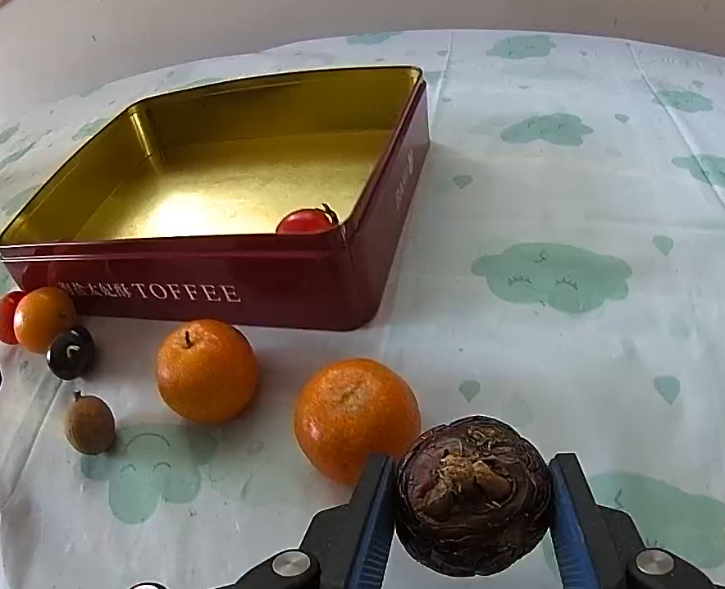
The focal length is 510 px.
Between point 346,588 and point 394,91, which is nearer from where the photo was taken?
point 346,588

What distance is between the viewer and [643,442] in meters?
0.152

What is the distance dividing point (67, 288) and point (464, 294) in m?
0.209

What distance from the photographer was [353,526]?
8.8 cm

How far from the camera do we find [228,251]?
0.194 metres

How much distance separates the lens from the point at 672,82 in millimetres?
366

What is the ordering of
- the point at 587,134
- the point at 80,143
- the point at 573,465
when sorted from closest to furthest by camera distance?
the point at 573,465 < the point at 587,134 < the point at 80,143

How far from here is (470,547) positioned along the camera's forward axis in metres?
0.096

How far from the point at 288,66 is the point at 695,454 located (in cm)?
48.8

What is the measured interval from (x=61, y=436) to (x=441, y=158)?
0.262 metres

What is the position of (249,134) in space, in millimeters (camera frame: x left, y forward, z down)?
(88, 361, -119)

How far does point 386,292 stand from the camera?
0.742 feet

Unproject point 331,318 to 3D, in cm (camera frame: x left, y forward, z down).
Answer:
(1.3, 20.8, 1.0)

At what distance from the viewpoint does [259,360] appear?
0.694 ft

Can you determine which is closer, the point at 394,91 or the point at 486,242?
the point at 486,242

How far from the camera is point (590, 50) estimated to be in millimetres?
417

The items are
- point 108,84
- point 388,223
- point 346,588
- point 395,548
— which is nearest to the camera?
point 346,588

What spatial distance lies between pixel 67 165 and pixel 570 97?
0.374 metres

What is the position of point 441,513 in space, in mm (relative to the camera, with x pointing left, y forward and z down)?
(-15, 97, 45)

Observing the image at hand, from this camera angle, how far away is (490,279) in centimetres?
22.2

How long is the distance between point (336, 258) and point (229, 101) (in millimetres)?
221

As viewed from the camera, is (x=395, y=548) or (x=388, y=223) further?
(x=388, y=223)

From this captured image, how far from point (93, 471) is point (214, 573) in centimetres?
7.7
